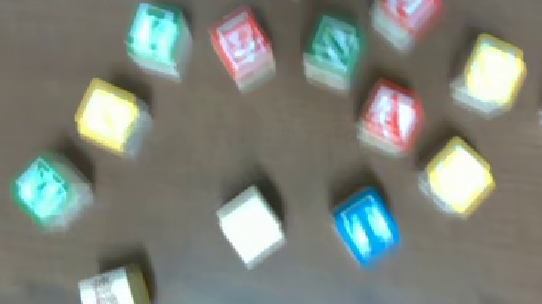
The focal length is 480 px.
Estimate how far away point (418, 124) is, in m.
0.323
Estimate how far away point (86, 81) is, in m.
0.327
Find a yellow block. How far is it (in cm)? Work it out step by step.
Pixel: (107, 114)
Opposite edges: (95, 142), (120, 89)
Span in the image = sqrt((120 - 95)^2 + (142 - 89)^2) = 59 px
Actual span ≈ 3.7 cm
Distance from the camera = focal length * actual span / span in the image = 480 * 3.7 / 59 = 30.1 cm
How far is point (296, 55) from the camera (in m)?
0.326
